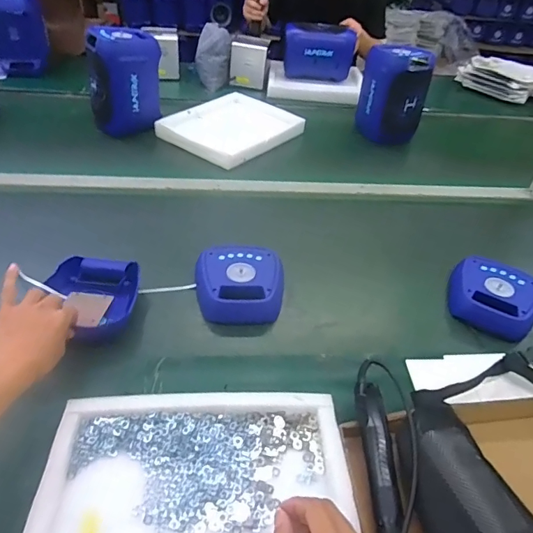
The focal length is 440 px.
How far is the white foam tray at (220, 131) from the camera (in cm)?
128.0
